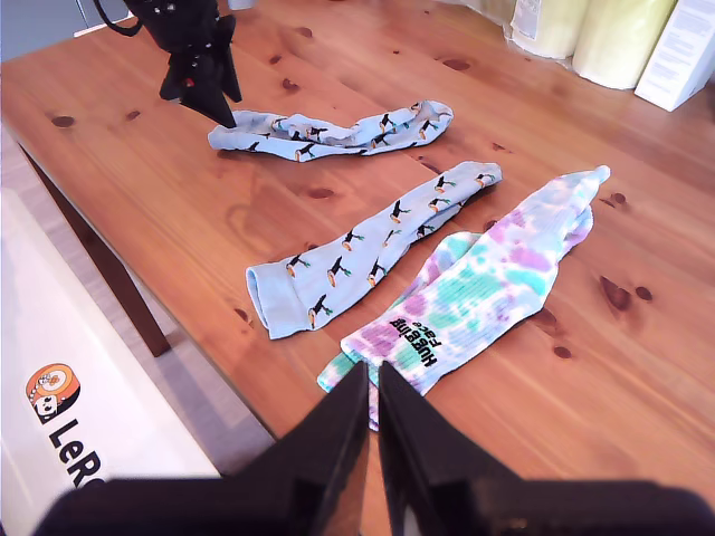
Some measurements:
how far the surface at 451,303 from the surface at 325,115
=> 33.0 centimetres
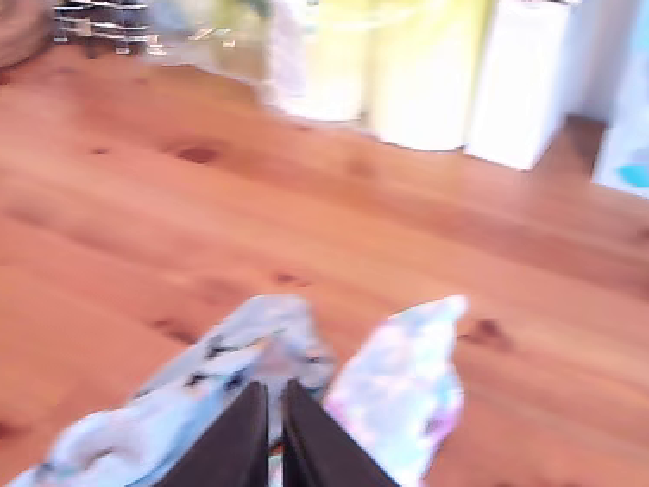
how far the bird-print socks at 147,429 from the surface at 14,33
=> 61.0 centimetres
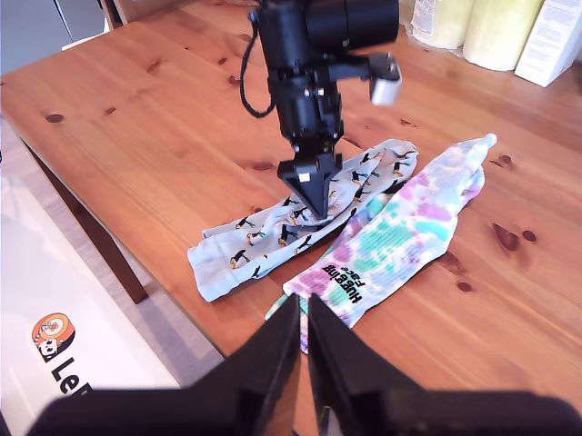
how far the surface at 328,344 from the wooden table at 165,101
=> 65.0 centimetres
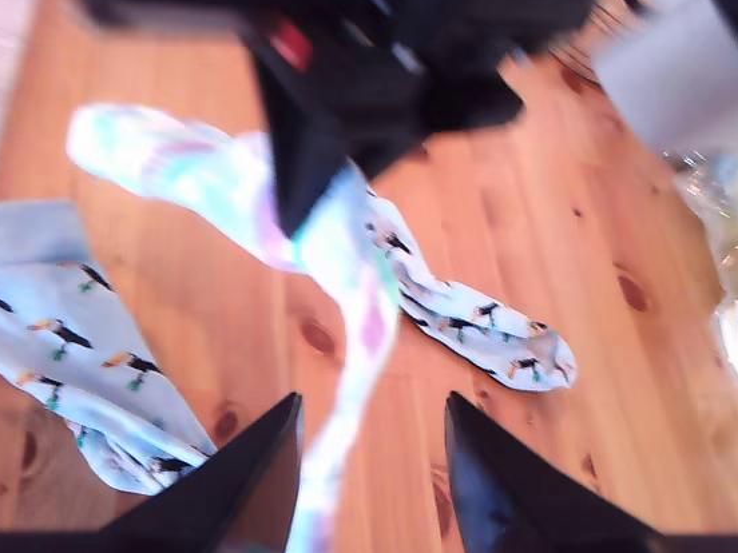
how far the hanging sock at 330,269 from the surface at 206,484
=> 11.9 centimetres
